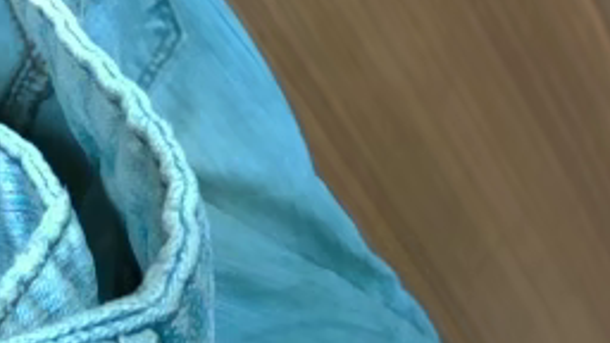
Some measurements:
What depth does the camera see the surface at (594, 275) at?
57.2 centimetres

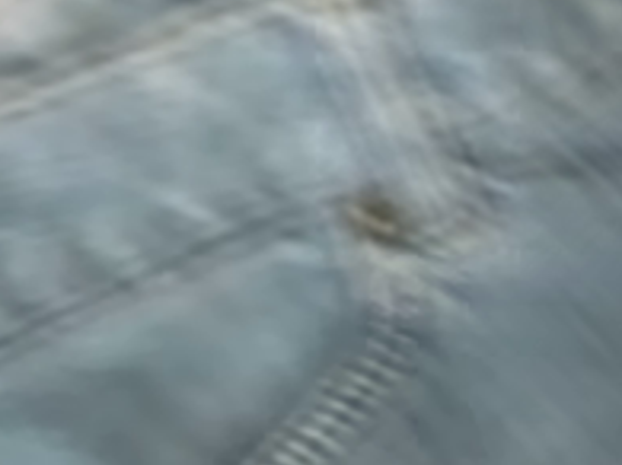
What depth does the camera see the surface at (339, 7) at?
19.4 centimetres

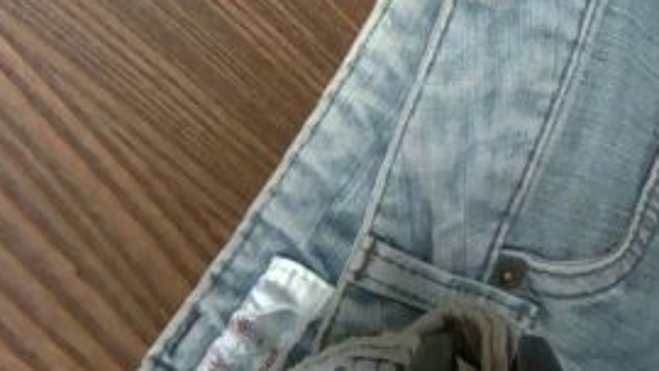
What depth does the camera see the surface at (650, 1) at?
21.6 centimetres

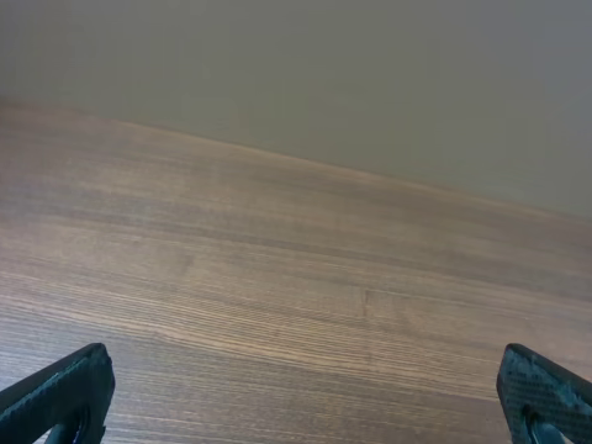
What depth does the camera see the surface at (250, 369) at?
28.3 centimetres

